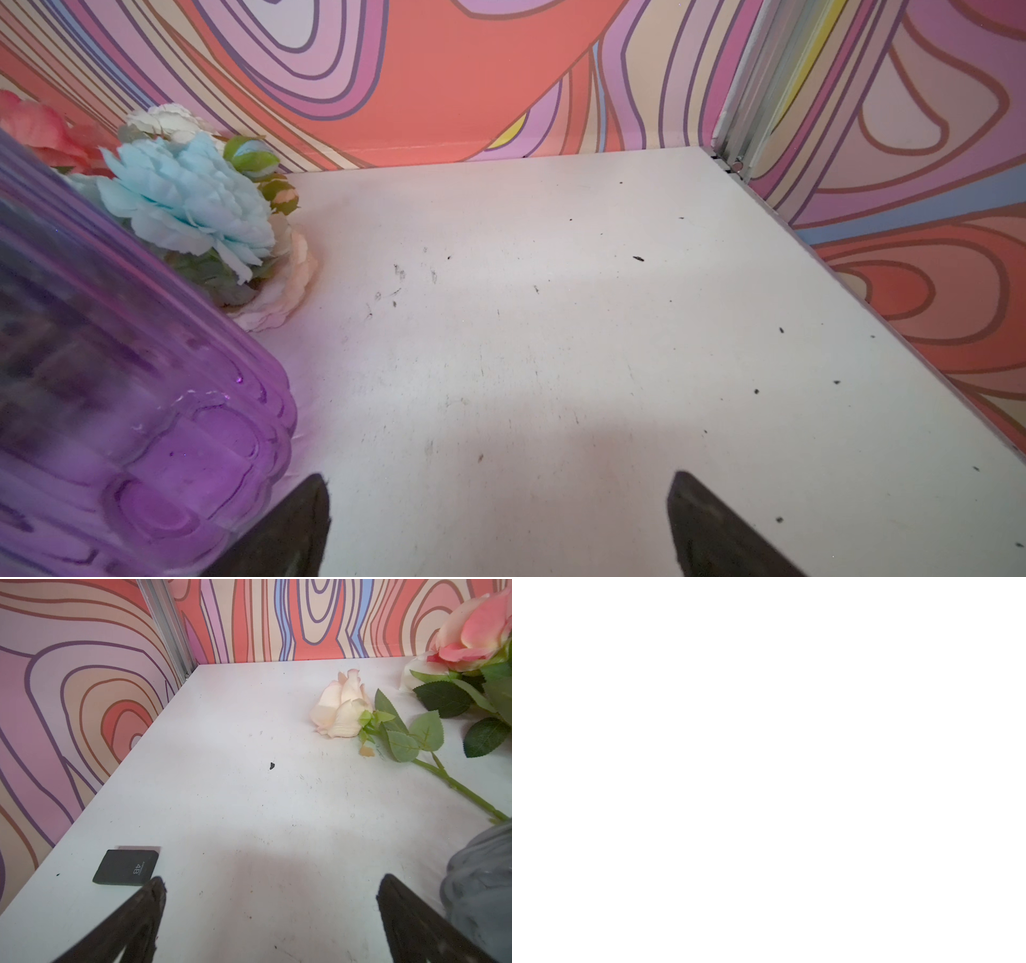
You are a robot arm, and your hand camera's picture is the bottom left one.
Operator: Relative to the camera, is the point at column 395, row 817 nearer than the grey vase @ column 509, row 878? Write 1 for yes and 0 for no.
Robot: 0
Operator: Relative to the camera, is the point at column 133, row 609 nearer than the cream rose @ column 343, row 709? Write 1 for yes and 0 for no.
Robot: 0
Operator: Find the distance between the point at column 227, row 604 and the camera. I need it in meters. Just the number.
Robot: 0.382
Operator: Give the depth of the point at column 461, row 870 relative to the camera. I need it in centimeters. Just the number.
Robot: 11.3
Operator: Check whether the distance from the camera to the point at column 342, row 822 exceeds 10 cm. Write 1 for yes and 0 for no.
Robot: 1
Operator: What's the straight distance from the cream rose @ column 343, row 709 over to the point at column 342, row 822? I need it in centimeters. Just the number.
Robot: 10.0
